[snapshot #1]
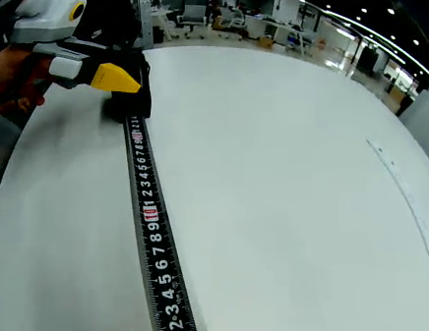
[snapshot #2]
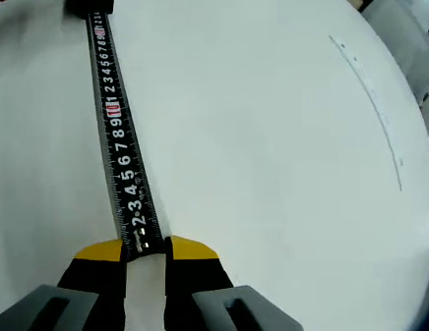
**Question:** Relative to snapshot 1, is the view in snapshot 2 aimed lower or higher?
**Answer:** Lower

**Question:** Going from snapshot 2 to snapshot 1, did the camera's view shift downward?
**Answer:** No

